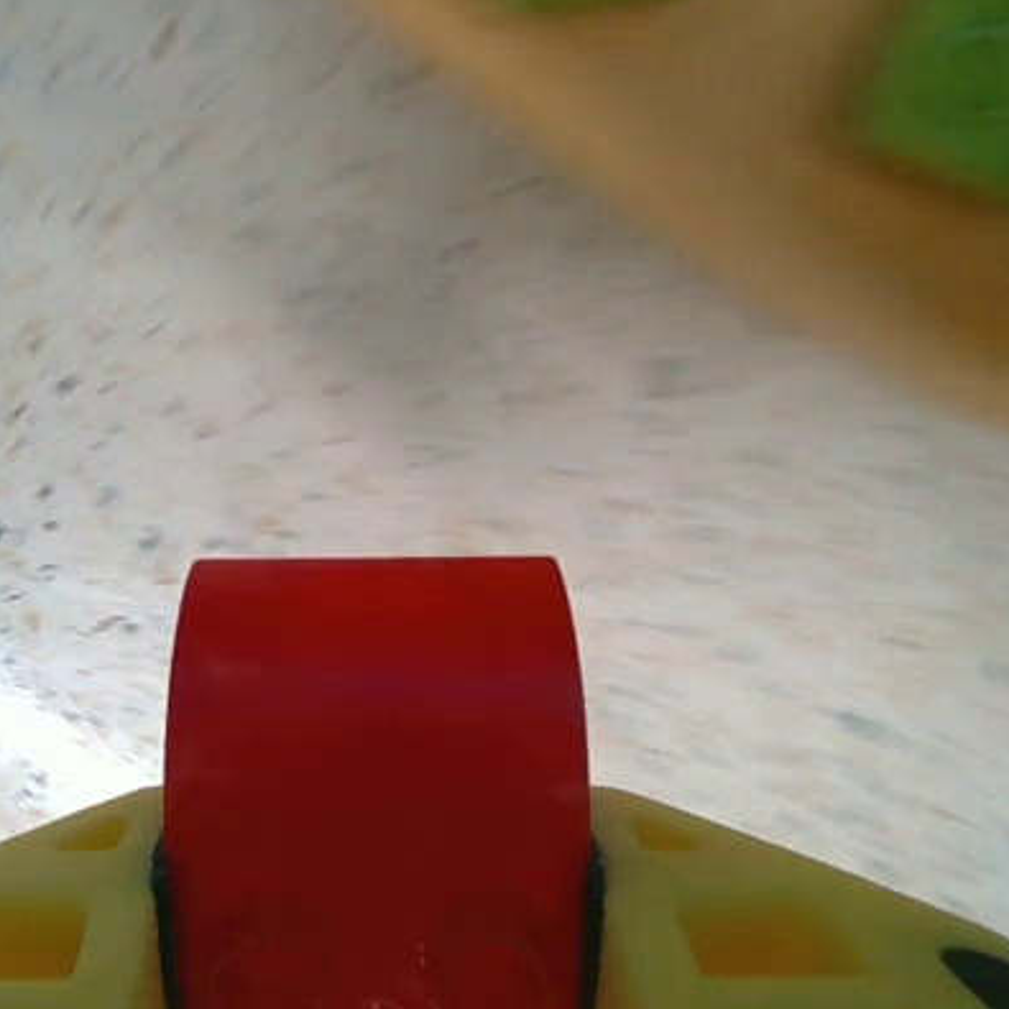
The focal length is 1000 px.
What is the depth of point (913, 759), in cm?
17.7
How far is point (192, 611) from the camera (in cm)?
7.9
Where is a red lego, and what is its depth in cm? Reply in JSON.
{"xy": [381, 711], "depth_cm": 7.2}
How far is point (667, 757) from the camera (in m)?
0.18
